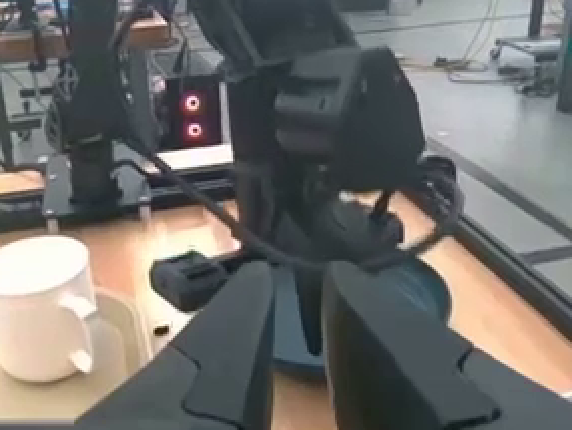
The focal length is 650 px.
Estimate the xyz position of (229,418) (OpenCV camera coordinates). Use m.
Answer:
(-0.005, 0.019, 0.061)

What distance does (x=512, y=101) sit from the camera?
4278mm

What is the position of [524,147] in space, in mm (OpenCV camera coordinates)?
(1250, -358, 3508)

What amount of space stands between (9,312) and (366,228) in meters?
0.261

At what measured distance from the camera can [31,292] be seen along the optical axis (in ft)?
1.482

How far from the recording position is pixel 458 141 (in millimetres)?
3623

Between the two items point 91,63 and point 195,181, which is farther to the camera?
point 195,181

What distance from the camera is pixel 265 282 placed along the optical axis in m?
0.097

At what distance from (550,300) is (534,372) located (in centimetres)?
8.4

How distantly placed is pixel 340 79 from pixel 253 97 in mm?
72

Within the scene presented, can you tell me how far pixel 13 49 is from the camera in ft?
5.506

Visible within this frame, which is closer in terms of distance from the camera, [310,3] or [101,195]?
[310,3]

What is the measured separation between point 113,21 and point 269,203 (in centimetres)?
32.4

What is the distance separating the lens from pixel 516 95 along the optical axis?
4346 millimetres

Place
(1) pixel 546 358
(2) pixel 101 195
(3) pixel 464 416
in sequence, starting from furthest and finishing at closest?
(2) pixel 101 195
(1) pixel 546 358
(3) pixel 464 416

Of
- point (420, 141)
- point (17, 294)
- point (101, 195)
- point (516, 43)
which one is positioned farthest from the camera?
point (516, 43)

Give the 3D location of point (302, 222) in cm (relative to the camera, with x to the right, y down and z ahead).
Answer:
(0.9, 0.4, 41.2)

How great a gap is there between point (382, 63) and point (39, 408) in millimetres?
346

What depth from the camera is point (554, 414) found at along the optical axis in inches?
2.48

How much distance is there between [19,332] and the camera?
46.4 cm

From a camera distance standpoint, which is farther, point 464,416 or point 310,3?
point 310,3

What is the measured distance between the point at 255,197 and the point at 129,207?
1.235 feet

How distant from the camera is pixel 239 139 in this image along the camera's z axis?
41.5 centimetres
